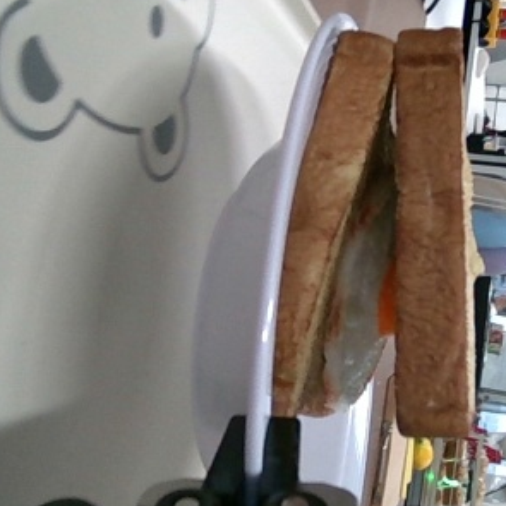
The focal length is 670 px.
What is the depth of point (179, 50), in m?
0.240
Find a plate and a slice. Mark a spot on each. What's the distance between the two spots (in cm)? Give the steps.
Plate: at (240, 275), depth ≈ 17.7 cm
Slice: at (439, 266), depth ≈ 16.1 cm
Gap in the image plane ≈ 5.0 cm
Depth gap = 17.7 - 16.1 = 1.6 cm
Total distance = √(gap in the image plane² + depth gap²) = √(5.0² + 1.6²) = 5.2 cm
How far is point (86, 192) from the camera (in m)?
0.195
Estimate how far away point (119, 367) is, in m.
0.224
